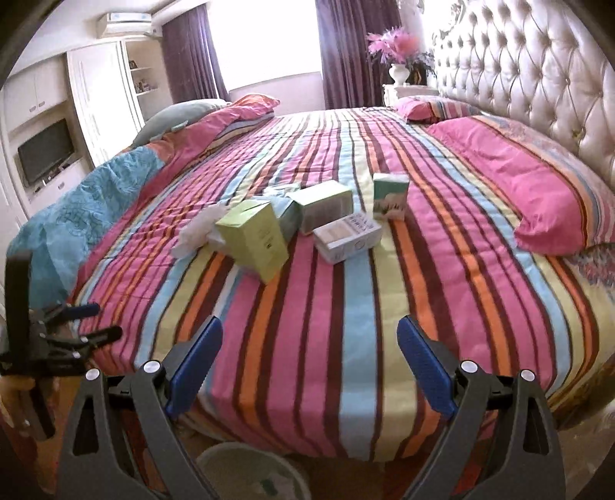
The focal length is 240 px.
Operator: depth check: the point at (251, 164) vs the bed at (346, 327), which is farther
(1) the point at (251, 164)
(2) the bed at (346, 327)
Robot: 1
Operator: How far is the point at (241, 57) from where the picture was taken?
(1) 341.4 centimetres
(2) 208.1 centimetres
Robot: 2
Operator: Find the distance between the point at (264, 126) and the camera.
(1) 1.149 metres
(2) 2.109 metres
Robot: 1
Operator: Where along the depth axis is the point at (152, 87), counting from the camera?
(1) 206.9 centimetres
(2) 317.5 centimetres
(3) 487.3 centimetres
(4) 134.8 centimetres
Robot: 1
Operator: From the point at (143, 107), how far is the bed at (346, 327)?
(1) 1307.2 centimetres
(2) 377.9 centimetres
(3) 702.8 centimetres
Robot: 2
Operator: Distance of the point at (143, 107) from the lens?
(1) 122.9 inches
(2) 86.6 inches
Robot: 2
